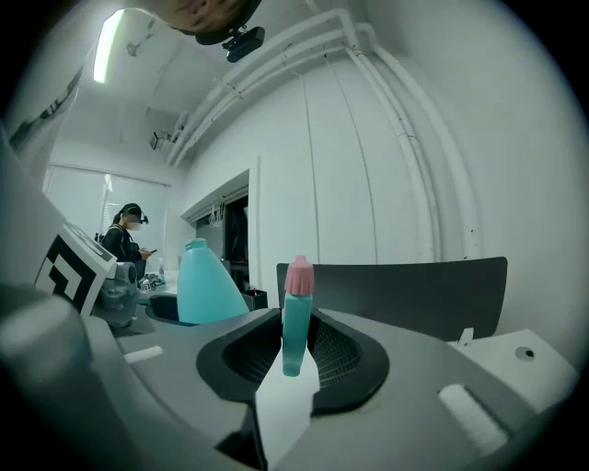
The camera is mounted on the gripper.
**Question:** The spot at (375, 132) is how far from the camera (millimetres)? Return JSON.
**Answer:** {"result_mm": 586}

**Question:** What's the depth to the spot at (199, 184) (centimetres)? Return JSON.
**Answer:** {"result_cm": 171.6}

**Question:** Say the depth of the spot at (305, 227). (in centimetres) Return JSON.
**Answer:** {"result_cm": 79.9}

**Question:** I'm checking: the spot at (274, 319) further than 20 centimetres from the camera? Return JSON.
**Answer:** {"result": false}

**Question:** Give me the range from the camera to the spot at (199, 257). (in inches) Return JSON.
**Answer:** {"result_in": 4.9}

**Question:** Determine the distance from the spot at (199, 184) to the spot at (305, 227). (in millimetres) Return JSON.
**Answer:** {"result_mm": 1863}

